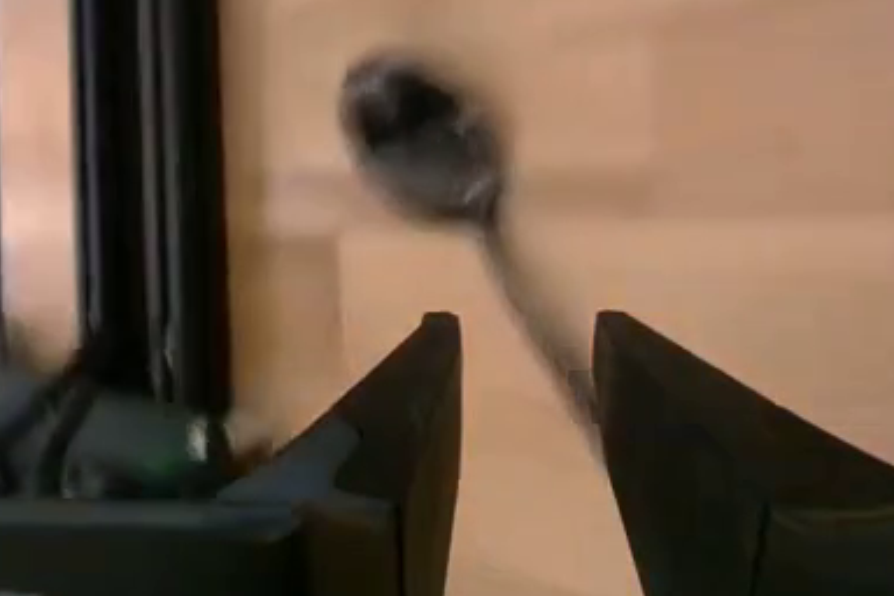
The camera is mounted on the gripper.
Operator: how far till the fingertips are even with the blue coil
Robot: no blue coil visible
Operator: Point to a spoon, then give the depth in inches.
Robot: 445,166, 9.1 inches
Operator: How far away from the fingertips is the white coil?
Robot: not in frame
